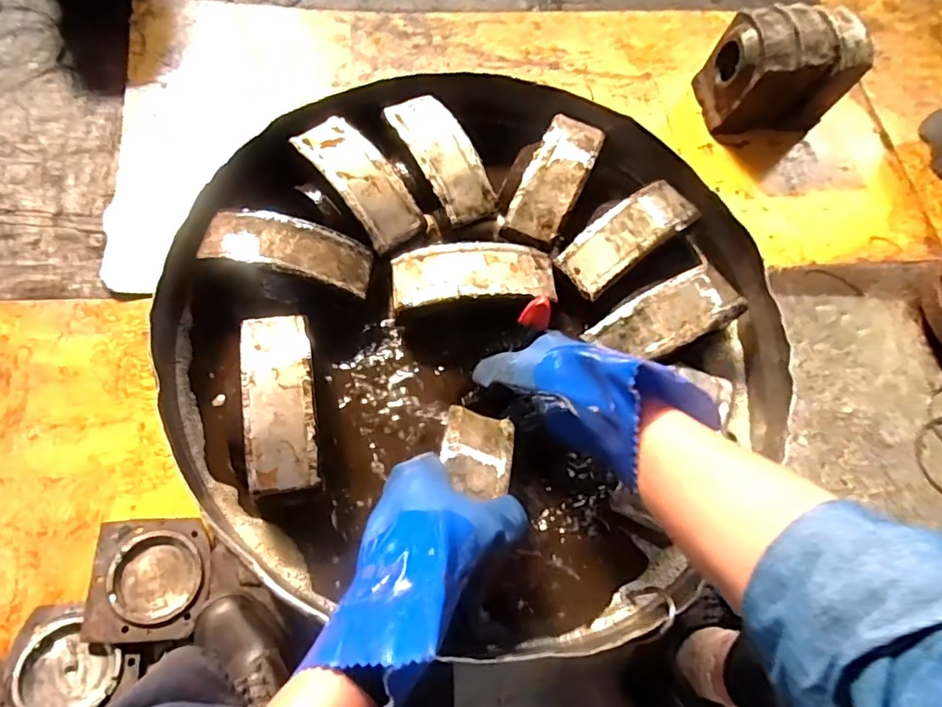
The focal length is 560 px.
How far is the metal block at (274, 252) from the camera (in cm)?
53.9
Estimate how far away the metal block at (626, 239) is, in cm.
56.1
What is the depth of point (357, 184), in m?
0.554
